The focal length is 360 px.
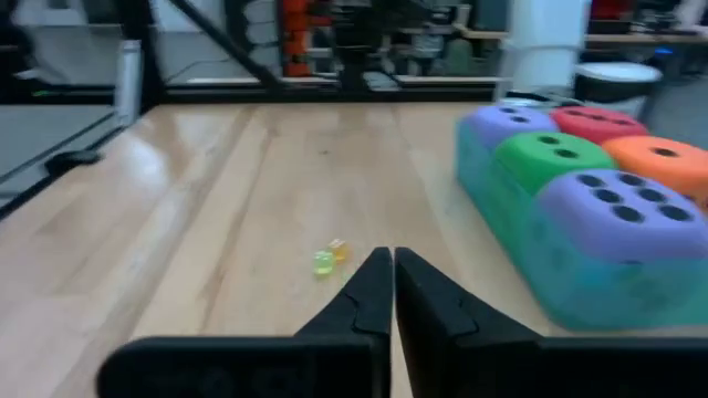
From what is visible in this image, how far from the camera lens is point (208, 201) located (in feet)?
1.236

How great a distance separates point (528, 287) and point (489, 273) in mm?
30

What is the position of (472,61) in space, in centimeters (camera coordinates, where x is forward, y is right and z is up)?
(234.2, 75.2, 93.0)

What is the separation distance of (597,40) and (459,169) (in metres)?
2.292

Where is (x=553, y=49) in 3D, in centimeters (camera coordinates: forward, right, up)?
(52.6, 28.8, 22.8)

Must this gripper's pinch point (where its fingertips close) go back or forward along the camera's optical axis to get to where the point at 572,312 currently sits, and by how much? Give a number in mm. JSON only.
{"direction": "forward", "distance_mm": 125}

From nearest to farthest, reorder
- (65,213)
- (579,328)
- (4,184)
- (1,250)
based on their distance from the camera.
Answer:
(579,328)
(1,250)
(65,213)
(4,184)

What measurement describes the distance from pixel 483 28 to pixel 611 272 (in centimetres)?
237.2

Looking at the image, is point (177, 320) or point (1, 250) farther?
point (1, 250)

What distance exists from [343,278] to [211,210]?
0.540 ft

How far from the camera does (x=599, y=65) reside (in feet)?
6.652

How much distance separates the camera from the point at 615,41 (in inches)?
81.13

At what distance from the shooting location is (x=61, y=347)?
231mm

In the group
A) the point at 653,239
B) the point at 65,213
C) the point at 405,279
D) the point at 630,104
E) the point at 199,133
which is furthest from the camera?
the point at 630,104

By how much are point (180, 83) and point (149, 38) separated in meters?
0.100

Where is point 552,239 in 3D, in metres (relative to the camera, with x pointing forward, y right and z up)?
(0.238, 0.129, -0.023)

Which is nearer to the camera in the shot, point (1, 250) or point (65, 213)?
point (1, 250)

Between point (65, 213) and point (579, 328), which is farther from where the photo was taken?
point (65, 213)

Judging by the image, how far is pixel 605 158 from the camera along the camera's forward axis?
276 millimetres

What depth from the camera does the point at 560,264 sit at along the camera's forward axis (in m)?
0.232

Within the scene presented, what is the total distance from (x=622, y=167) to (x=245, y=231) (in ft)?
1.070

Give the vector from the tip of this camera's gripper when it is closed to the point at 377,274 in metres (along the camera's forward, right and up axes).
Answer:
(-0.025, -0.006, 0.002)

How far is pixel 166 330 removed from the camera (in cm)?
24.3

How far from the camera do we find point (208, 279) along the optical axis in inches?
11.17

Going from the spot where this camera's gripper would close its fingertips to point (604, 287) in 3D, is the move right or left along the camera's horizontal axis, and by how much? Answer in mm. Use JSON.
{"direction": "right", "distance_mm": 138}

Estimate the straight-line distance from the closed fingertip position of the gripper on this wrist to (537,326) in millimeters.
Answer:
189

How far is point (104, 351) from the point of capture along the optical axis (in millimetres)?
229
